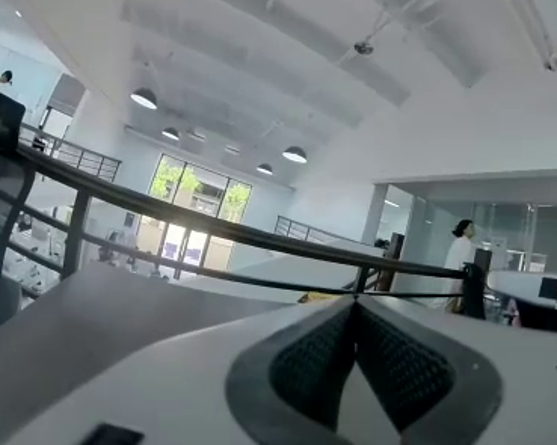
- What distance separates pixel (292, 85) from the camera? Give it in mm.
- The depth is 4086 millimeters.
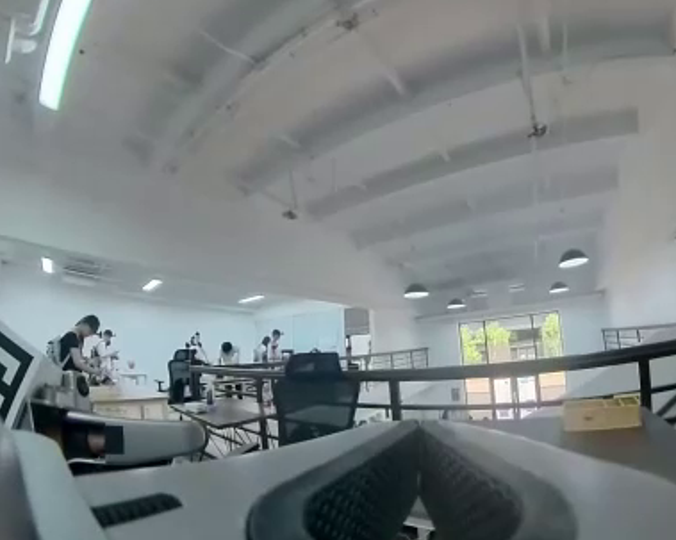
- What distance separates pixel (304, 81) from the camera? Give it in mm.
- The depth is 2488 millimeters.
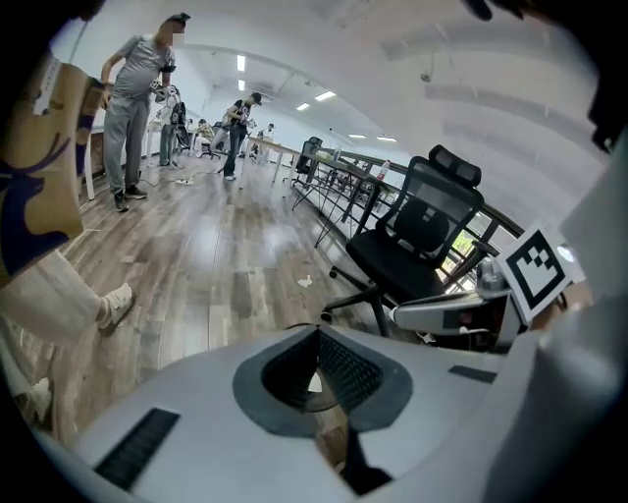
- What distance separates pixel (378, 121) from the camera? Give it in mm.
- The depth is 2628 millimeters.
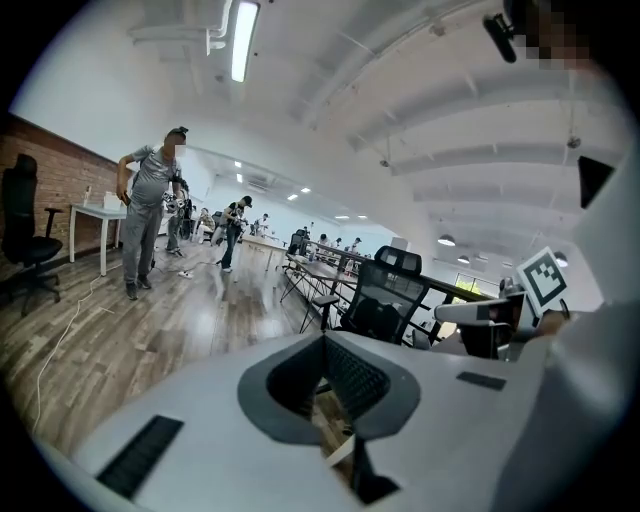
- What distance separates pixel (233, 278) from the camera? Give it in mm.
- The depth is 2442 millimeters.
